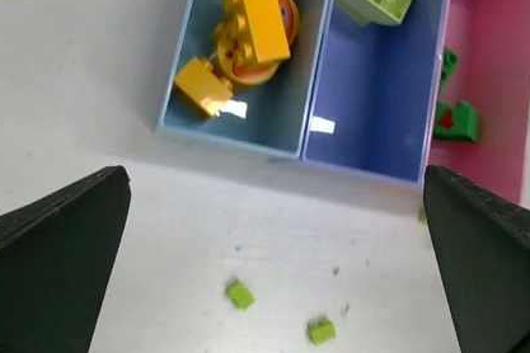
**Question:** So, the yellow-orange lego at (205, 90) or the small lime brick at (239, 293), which would you say is farther from the gripper's fingertips?
**Answer:** the small lime brick

**Question:** Reply with right or left: which side of the periwinkle bin at (378, 71) is the small lime brick at (239, 293) on in the image?
**Answer:** left

**Question:** Can you tell me whether moving the gripper 7 centimetres forward would bring its fingertips beyond the periwinkle bin at (378, 71)?
**Answer:** no

**Question:** To get the periwinkle bin at (378, 71) onto the small lime brick at (239, 293), is the required image direction down or up?
**Answer:** down

